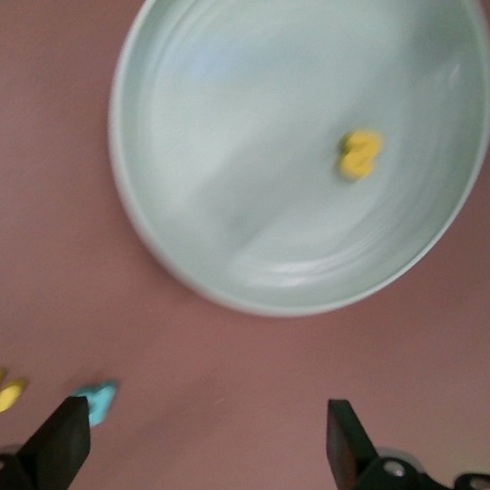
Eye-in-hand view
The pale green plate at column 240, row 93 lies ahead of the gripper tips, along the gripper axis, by 7.0 cm.
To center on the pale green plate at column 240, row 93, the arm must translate right.
